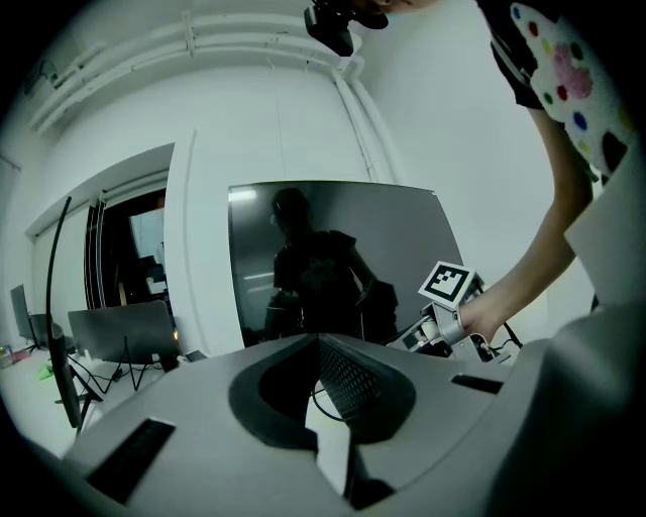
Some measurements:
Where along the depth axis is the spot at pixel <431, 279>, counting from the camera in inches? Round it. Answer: 8 inches
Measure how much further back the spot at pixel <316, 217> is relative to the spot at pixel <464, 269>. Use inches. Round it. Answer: 5 inches
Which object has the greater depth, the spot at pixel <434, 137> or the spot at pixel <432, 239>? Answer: The spot at pixel <434, 137>
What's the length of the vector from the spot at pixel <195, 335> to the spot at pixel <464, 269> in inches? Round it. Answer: 33 inches
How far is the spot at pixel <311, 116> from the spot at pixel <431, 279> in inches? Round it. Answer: 46 inches
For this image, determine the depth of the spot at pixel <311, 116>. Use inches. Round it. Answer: 31 inches
